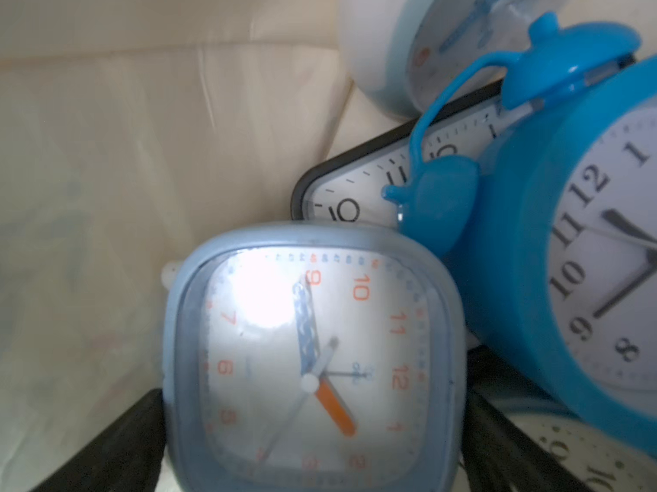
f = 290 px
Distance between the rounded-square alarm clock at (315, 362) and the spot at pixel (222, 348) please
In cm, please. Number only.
3.1
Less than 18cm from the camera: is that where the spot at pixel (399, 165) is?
Yes.
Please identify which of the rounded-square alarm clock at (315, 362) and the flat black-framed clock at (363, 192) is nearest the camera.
rounded-square alarm clock
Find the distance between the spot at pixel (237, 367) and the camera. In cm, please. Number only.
9.4
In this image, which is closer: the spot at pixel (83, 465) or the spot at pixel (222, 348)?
spot at pixel (83, 465)
